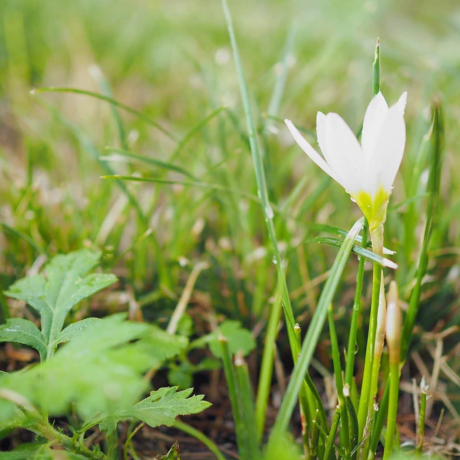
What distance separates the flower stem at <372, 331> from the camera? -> ~18.1 centimetres
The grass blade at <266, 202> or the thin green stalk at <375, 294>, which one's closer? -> The thin green stalk
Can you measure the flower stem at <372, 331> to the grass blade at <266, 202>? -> ~5.4 centimetres
